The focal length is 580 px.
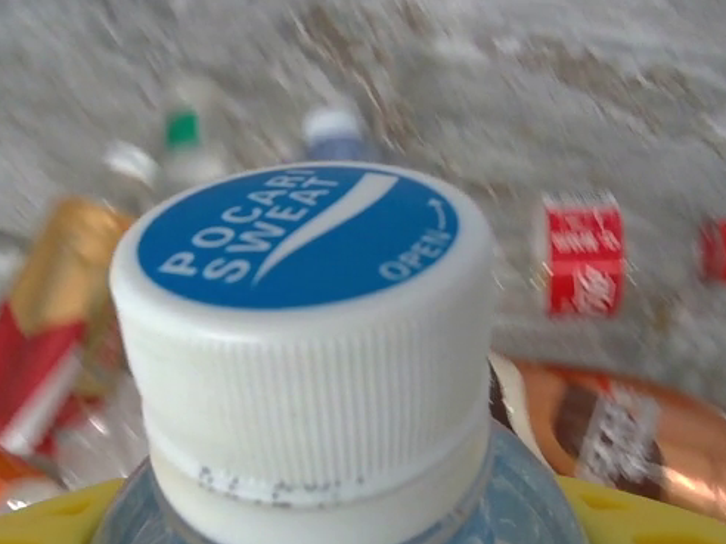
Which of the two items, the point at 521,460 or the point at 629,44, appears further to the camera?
the point at 629,44

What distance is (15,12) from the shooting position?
0.47 meters

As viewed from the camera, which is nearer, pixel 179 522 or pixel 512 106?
pixel 179 522

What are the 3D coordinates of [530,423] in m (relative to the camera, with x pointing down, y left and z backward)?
(0.067, -0.073, -0.255)

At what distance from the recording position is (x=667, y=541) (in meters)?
0.08

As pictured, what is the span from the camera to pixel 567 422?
24.6 cm

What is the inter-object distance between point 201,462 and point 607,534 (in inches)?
2.29

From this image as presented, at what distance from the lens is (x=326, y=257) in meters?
0.06

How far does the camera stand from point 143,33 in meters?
0.43

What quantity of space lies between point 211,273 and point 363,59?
1.164ft

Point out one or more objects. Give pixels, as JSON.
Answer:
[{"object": "clear Pocari Sweat bottle", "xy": [300, 274]}]

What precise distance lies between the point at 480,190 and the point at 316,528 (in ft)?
0.98

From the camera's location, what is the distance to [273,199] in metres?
0.08

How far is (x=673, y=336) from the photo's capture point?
298 mm

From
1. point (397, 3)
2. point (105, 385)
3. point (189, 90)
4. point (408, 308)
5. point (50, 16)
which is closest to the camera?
point (408, 308)

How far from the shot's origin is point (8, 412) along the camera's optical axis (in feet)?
0.92

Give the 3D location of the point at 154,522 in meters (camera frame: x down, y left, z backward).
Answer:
(0.032, 0.027, -0.071)

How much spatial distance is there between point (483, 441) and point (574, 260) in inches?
7.94
